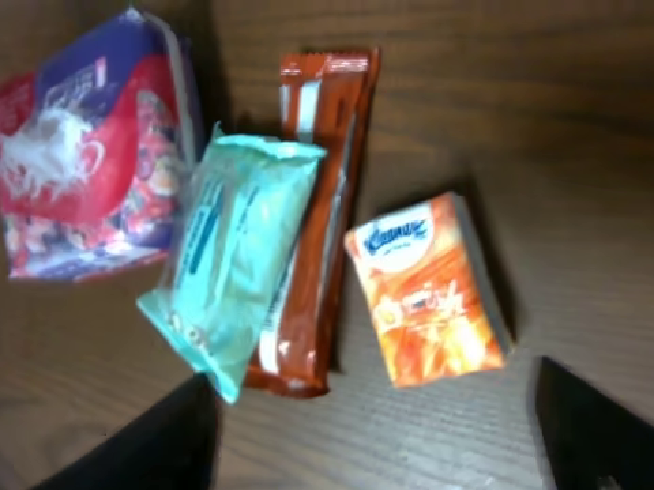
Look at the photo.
**I need the actual distance from the pale teal plastic wipes packet seen at (233,252) to pixel (210,123), not the on-screen one. (Unit: centimeters)**
10.8

**I need the actual distance from the small orange rectangular tissue pack seen at (429,306) to the long reddish-brown foil bar wrapper seen at (339,162), not the on-screen one. (Unit: centimeters)**
8.1

**I need the actual distance from pixel (642,353) to the red-and-purple glossy snack pouch seen at (82,162), not the on-screen one. (Unit: centimeters)**
27.4

**I need the actual distance from pixel (420,127) to pixel (555,319), not the on-screen one. (Unit: centimeters)**
10.9

**I need the actual distance from pixel (271,381) to pixel (141,195), not the on-screen one. (Unit: centimeters)**
11.2

**Checking: how far is the long reddish-brown foil bar wrapper seen at (339,162) from my camera right now in centimeters?**
21.2

**Estimate how far from the lens the red-and-purple glossy snack pouch seen at (82,162) is. (Unit: centimeters)**
23.3

**Give me the depth of the pale teal plastic wipes packet seen at (233,252). (Unit: centimeters)**
20.4

